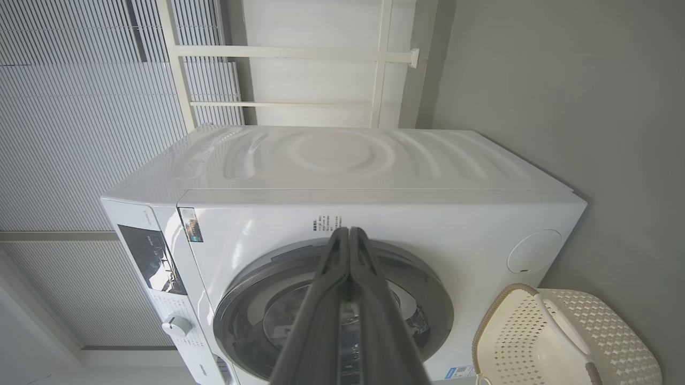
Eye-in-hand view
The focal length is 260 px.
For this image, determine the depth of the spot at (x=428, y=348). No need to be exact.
~59 centimetres.

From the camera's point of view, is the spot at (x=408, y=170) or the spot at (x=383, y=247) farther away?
The spot at (x=408, y=170).

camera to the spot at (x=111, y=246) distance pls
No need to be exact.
~173 centimetres.

